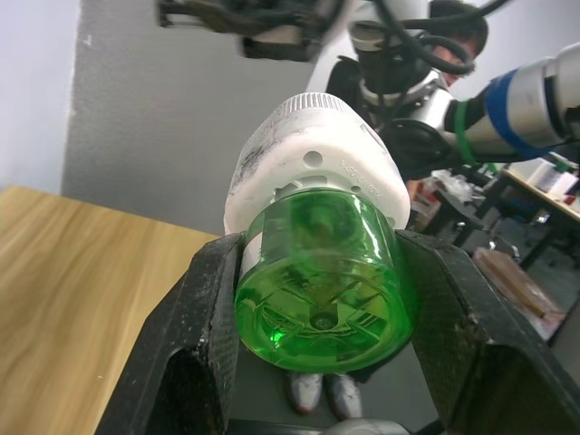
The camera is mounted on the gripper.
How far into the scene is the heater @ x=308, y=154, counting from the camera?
Approximately 9.5 cm.
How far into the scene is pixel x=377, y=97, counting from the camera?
Approximately 31.9 cm.
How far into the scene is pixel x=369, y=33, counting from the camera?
Approximately 27.2 cm.
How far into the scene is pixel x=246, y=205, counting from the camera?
Approximately 10.1 cm.
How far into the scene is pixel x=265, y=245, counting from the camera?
Approximately 8.1 cm.
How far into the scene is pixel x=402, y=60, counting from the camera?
Approximately 28.9 cm.
